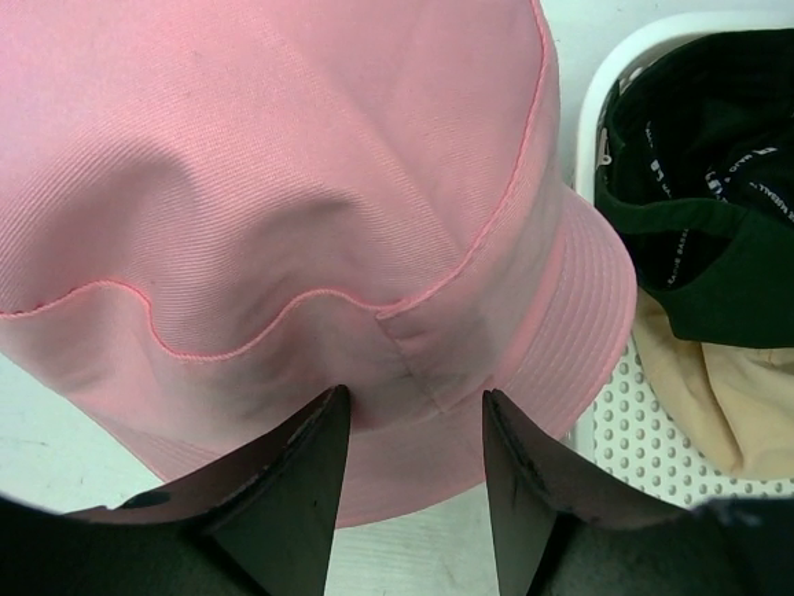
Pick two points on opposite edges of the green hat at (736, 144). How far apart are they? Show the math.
Real span ~ 15.7 cm
Opposite edges: (736, 33), (736, 345)
Apparent span = 345 - 33 = 312 px
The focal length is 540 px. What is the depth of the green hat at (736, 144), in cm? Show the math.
Depth = focal length * real span / apparent span = 540 * 15.7 / 312 = 27.2 cm
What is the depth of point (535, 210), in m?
0.12
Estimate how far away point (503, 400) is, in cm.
13.1
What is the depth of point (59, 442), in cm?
31.1
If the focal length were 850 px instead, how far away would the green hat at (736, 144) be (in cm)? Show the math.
Depth = focal length * real span / apparent span = 850 * 15.7 / 312 = 42.8 cm
